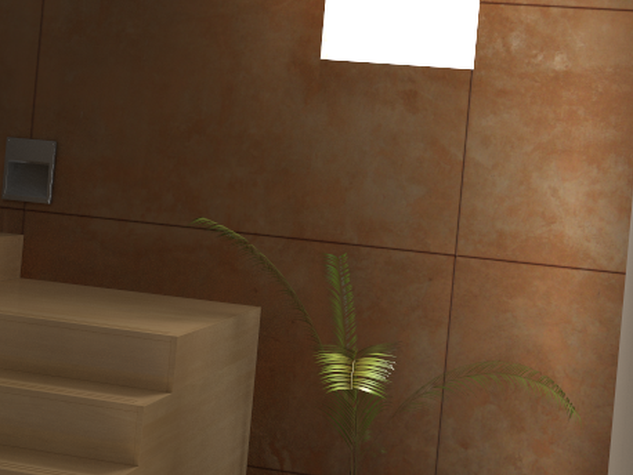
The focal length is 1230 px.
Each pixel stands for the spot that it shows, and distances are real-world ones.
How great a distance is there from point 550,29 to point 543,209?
2.22 ft

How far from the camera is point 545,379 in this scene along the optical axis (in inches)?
183

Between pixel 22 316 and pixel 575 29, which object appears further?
pixel 575 29

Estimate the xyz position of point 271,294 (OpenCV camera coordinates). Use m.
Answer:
(-0.18, 0.23, 4.87)

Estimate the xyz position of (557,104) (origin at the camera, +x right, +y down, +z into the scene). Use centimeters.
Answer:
(90, -50, 460)

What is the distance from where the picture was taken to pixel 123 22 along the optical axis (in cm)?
497

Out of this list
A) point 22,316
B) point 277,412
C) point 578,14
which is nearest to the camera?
point 22,316

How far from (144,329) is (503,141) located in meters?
1.57

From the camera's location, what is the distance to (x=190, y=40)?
16.1ft

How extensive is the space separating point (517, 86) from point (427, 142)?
15.8 inches

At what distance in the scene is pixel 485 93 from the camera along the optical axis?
466 cm

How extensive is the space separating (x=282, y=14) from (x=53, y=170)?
1159 mm

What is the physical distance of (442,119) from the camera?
4.70 meters

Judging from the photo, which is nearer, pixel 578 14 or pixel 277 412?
pixel 578 14

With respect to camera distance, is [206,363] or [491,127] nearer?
[206,363]

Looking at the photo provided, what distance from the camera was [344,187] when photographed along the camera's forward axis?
15.7 feet

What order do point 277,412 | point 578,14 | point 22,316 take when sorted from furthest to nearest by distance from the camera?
point 277,412, point 578,14, point 22,316

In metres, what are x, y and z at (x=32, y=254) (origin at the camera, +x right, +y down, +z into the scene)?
(-1.19, 0.07, 5.10)

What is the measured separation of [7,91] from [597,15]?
7.94 feet

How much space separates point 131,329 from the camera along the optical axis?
3.98 metres

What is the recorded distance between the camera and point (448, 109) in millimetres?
4689

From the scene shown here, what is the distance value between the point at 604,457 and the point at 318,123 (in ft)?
5.42

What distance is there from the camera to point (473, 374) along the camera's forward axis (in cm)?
444
